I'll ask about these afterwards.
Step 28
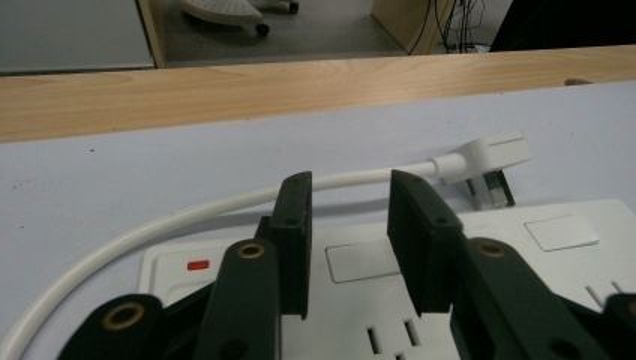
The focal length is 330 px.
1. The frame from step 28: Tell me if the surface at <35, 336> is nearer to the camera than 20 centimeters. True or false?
True.
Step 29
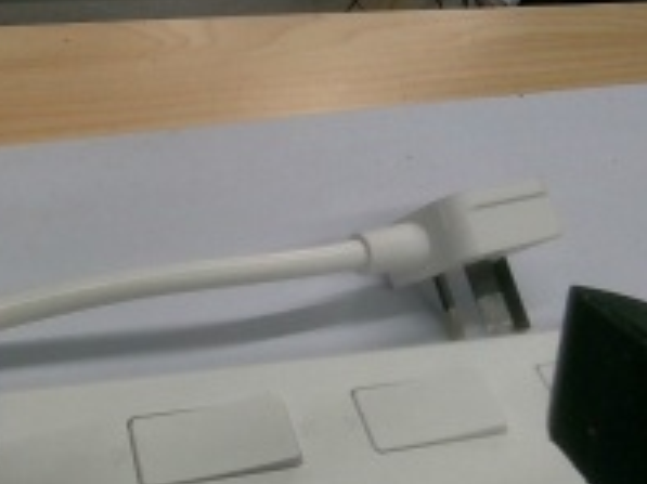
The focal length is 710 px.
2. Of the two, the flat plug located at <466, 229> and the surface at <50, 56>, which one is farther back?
The surface at <50, 56>.
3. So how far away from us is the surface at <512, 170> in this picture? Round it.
Roughly 26 centimeters.
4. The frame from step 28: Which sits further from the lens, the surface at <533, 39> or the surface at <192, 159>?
The surface at <533, 39>.
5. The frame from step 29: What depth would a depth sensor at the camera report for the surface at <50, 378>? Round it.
Roughly 15 centimeters.
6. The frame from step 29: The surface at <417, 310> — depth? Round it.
Roughly 20 centimeters.
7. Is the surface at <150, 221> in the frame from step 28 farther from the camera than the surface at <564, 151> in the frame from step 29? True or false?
False.
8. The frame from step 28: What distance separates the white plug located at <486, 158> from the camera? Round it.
Roughly 15 centimeters.
